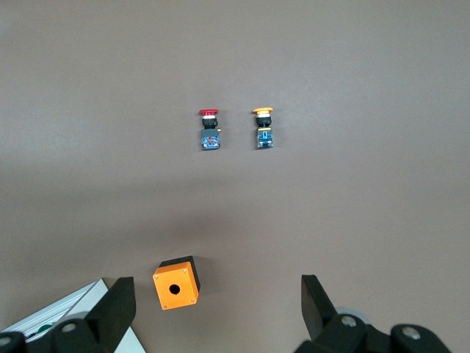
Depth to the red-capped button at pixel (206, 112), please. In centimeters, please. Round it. 55 centimeters
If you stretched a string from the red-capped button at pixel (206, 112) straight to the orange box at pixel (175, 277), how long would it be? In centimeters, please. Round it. 33 centimeters
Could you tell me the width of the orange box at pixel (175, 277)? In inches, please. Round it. 3 inches
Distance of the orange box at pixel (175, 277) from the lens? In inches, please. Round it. 22 inches
